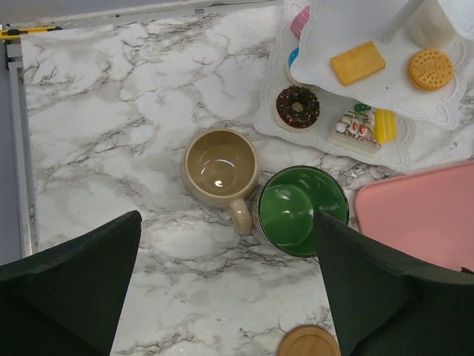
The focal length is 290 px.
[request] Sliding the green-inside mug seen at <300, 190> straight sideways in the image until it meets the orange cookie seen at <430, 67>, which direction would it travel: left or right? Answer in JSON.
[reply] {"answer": "right"}
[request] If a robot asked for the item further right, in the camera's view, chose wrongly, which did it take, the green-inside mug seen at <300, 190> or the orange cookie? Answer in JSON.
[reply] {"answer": "the green-inside mug"}
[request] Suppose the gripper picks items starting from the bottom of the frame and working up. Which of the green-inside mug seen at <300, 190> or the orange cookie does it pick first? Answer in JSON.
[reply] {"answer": "the green-inside mug"}
